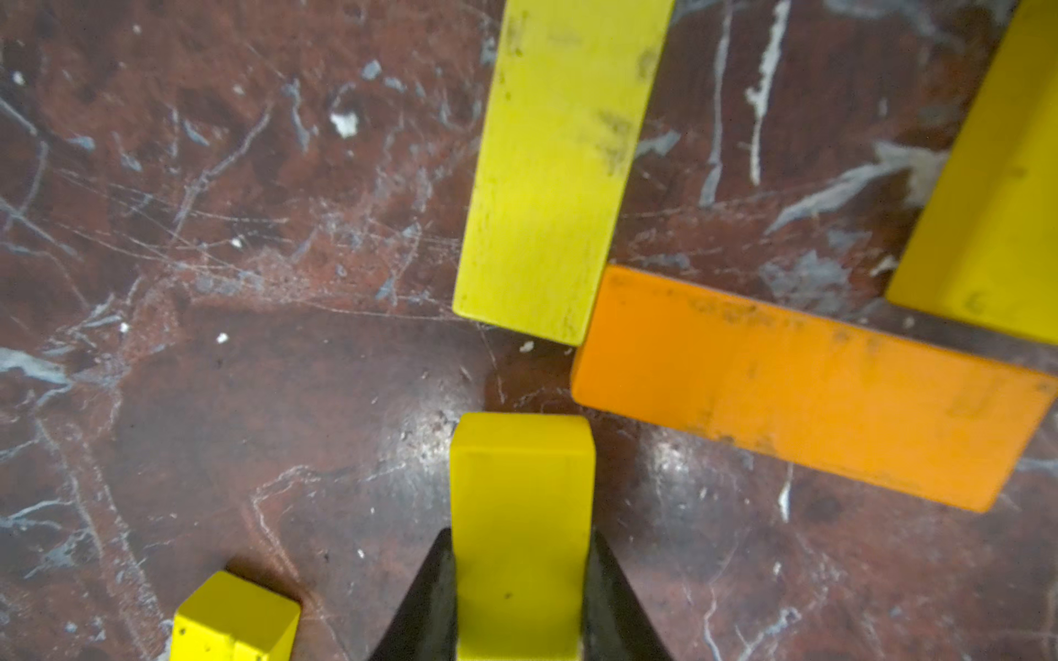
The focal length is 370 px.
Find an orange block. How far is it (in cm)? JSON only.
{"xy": [802, 395], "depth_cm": 7.5}
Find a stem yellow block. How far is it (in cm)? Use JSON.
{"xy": [555, 172], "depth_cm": 7.1}
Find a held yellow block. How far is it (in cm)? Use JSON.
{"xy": [522, 531], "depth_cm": 8.0}
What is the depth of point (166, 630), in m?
0.131
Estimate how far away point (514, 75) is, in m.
0.068
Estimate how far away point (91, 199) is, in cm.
9.9
